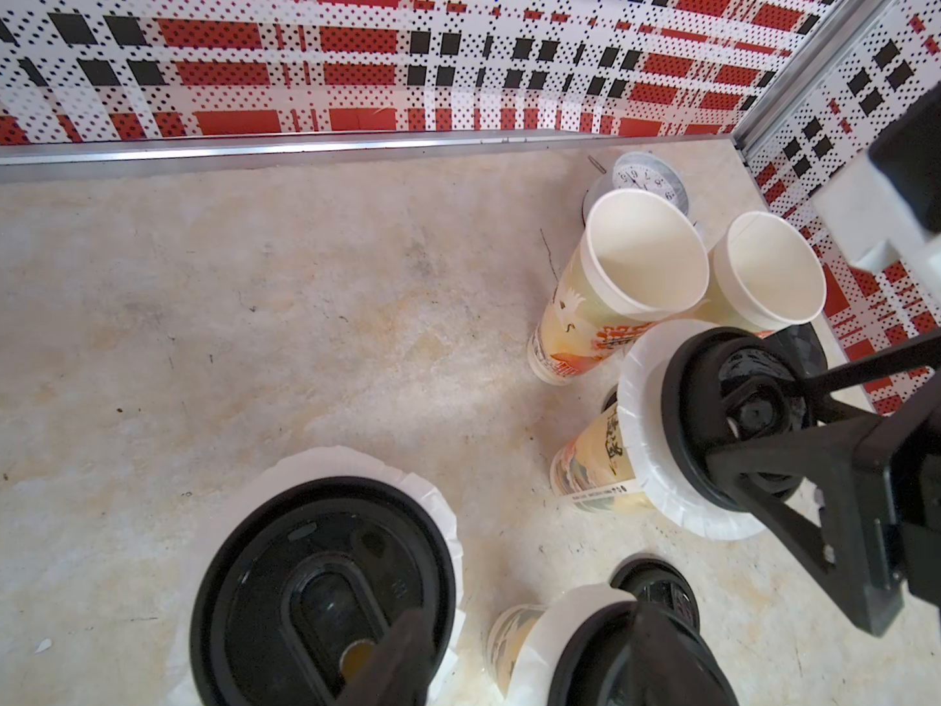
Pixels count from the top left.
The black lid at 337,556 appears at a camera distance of 15.6 centimeters.
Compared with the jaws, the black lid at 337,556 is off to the left.
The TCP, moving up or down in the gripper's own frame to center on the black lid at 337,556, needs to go 3.4 centimeters down.
